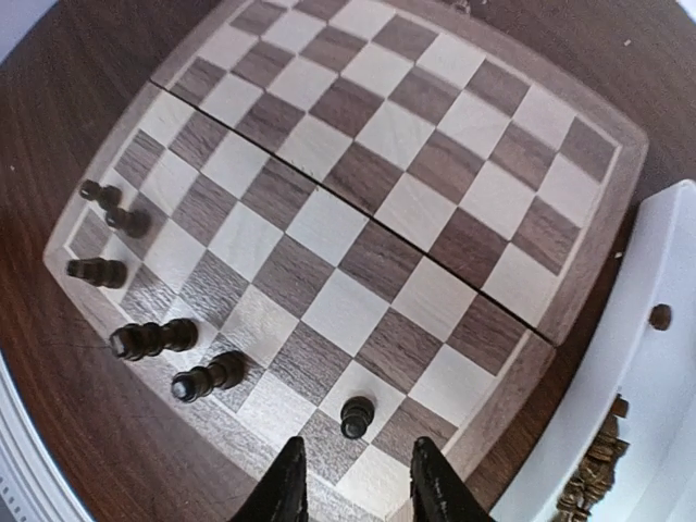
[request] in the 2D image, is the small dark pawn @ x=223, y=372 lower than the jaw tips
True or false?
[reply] false
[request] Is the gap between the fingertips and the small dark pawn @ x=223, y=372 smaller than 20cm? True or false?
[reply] true
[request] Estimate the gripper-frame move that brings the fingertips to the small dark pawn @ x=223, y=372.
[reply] left: 6.1cm, down: 2.3cm, forward: 5.9cm
